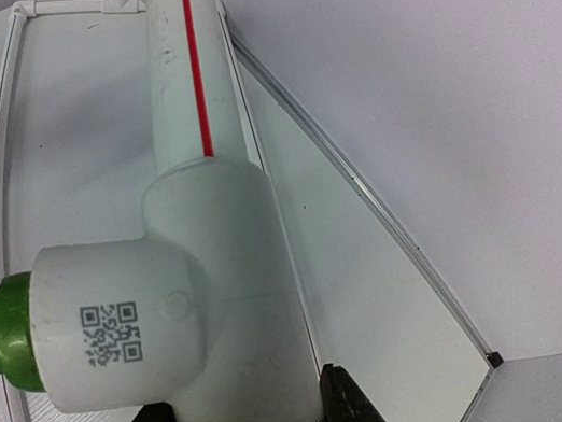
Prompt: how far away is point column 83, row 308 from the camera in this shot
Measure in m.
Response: 0.060 metres.

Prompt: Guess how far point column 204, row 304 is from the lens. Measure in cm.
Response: 7.1 centimetres.

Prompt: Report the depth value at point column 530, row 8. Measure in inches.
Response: 12.2 inches.

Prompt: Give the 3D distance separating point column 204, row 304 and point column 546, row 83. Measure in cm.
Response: 46.2 centimetres.

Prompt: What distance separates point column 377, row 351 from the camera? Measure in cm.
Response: 51.7 centimetres.

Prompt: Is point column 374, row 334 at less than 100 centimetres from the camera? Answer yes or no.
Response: Yes.

